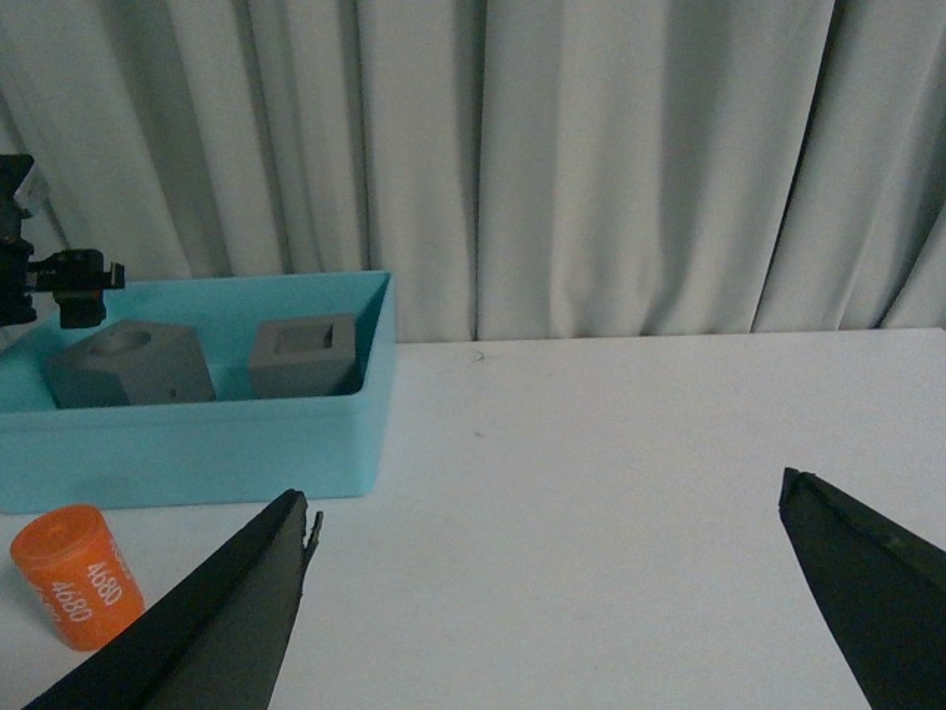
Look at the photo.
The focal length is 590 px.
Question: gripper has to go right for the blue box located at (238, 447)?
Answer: Nope.

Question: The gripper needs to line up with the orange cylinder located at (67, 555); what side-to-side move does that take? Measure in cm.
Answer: left by 23.6

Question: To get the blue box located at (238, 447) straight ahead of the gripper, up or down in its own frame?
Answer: down

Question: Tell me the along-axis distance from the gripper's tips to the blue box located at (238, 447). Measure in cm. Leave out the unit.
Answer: 26.6

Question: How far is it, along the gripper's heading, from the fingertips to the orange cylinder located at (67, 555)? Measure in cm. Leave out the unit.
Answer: 15.2

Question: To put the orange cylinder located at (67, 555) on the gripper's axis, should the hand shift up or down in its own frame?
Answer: down

